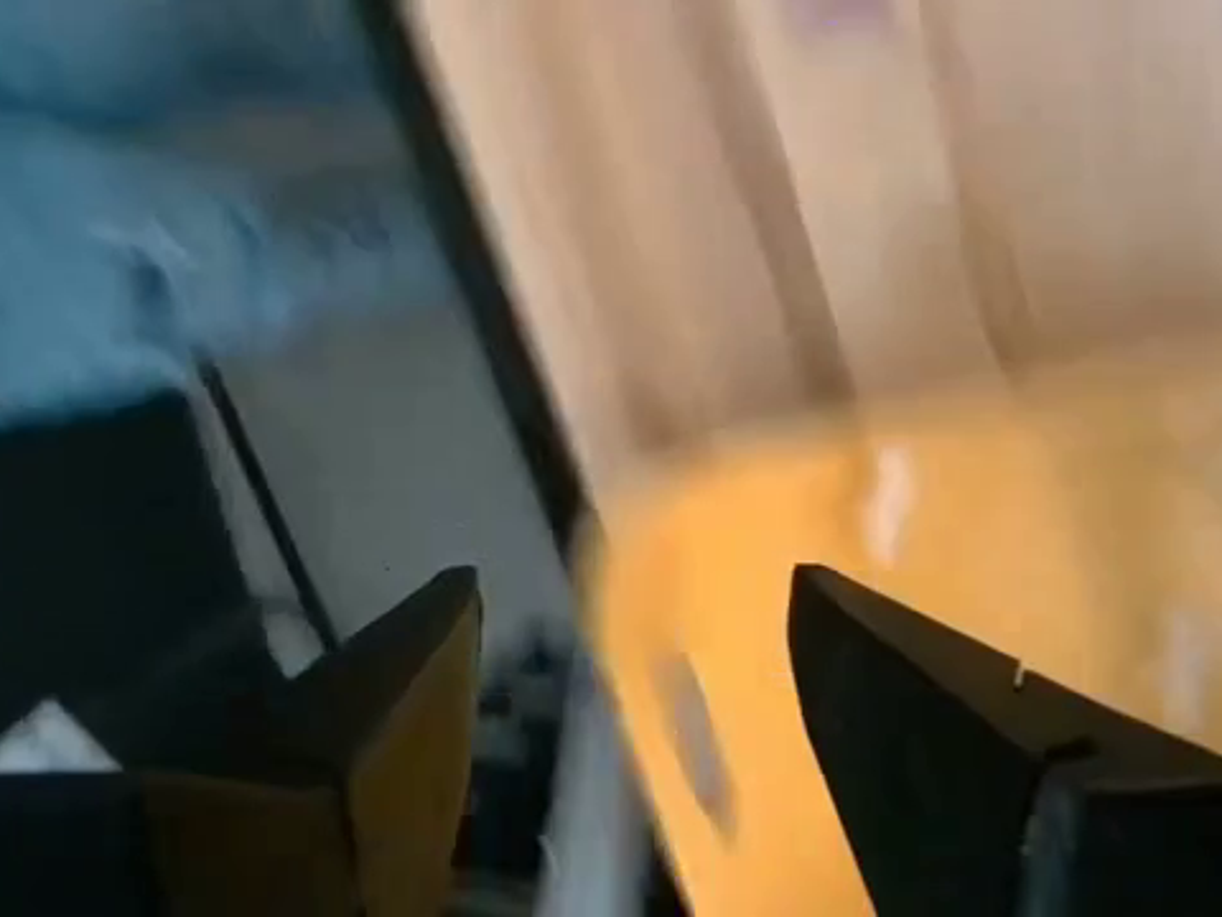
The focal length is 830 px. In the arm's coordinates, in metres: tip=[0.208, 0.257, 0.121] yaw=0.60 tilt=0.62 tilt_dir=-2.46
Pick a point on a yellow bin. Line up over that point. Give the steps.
Yellow bin: at (1011, 561)
Going straight down, the gripper lands at: (907, 368)
Offset right in the image ~ 0.032 m
Offset up in the image ~ -0.042 m
Image right, in the arm's axes = (cos(yaw), sin(yaw)) = (cos(0.60), sin(0.60)) = (0.825, 0.565)
Image up, in the arm's axes = (-sin(yaw), cos(yaw)) = (-0.565, 0.825)
Move = offset right * image right + offset up * image up = 0.032 * (0.825, 0.565) + (-0.042) * (-0.565, 0.825) = (0.050, -0.017) m
New position = tip + move = (0.208, 0.257) + (0.050, -0.017) = (0.258, 0.240) m
Distance to move = sqrt(0.050**2 + (-0.017)**2) = 0.053 m
Lined up already (within 0.02 m)? 0.053 >= 0.02, so no
